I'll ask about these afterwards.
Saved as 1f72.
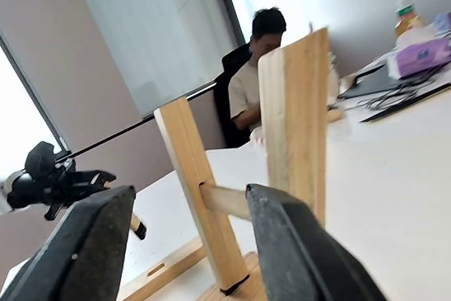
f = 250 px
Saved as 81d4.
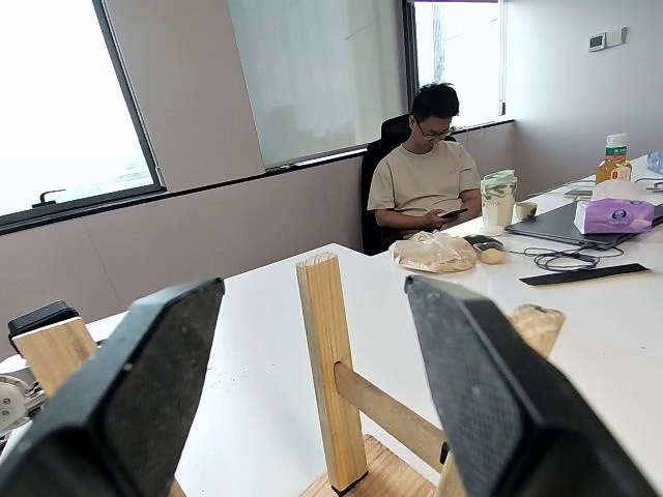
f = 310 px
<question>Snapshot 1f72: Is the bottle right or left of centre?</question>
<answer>Right</answer>
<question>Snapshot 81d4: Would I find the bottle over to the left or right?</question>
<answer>Right</answer>
